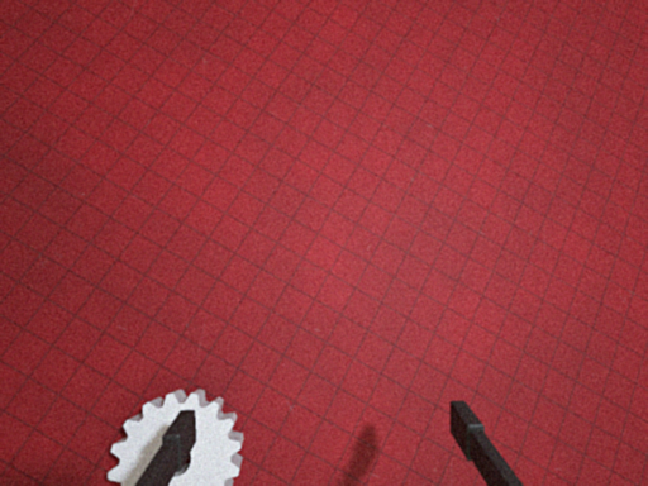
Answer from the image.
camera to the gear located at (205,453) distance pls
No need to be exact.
around 185 mm
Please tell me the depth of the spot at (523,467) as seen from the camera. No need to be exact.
around 221 mm
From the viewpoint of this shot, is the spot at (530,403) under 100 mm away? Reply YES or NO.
NO
